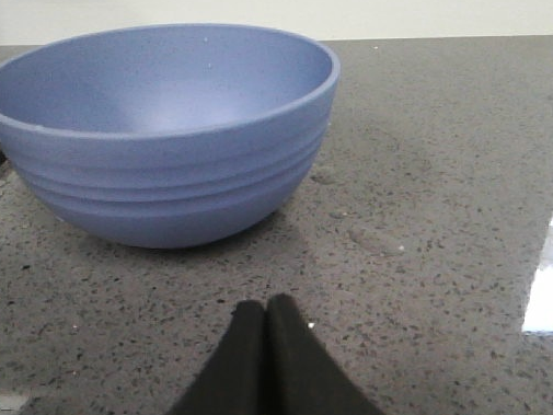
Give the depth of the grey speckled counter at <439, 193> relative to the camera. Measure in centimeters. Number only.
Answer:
27.6
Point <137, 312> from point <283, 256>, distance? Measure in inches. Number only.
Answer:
2.6
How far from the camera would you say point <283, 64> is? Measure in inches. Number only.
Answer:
10.4
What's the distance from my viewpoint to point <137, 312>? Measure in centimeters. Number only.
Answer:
20.5
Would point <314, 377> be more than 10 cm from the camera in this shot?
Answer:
No
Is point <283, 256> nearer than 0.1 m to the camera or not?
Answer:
No
